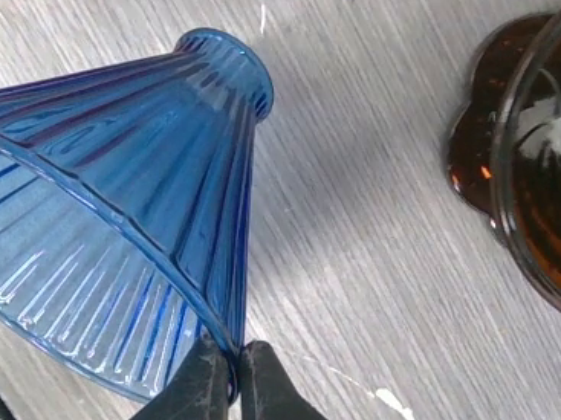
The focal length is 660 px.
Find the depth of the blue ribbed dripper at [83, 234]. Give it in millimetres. 175 mm.
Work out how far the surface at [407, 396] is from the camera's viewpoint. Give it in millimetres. Roughly 279 mm from the viewpoint.
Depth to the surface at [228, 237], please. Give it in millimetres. About 138 mm from the camera.
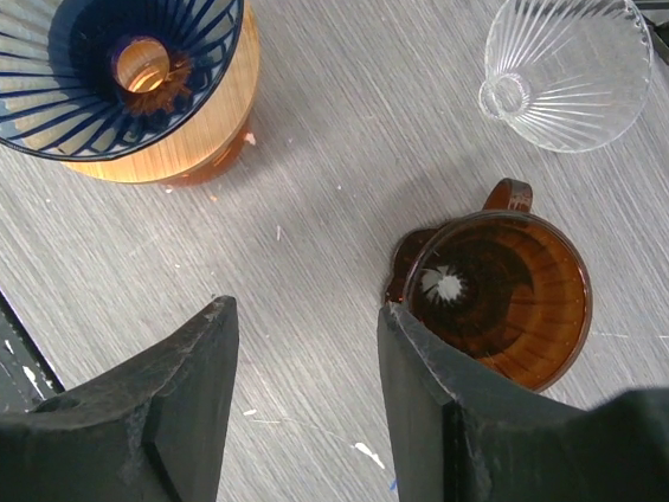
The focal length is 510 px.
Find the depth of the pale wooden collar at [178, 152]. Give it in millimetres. 199 mm.
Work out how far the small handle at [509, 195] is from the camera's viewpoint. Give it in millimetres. Roughly 289 mm from the viewpoint.
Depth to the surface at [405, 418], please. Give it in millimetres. About 106 mm from the camera.
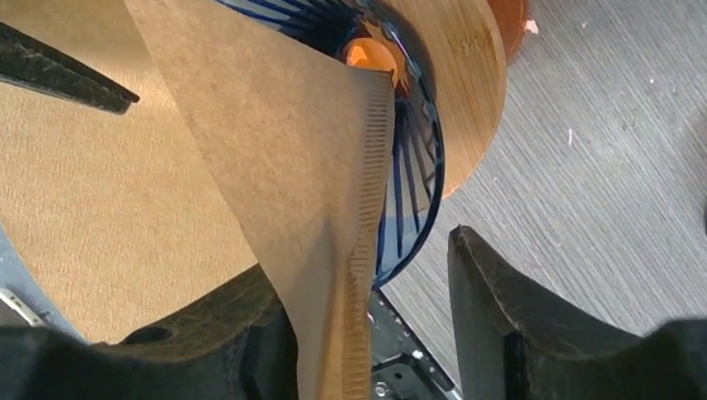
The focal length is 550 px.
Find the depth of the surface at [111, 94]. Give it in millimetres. 117 mm.
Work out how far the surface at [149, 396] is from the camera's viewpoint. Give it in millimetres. Roughly 49 mm from the viewpoint.
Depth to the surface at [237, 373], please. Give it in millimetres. About 64 mm from the camera.
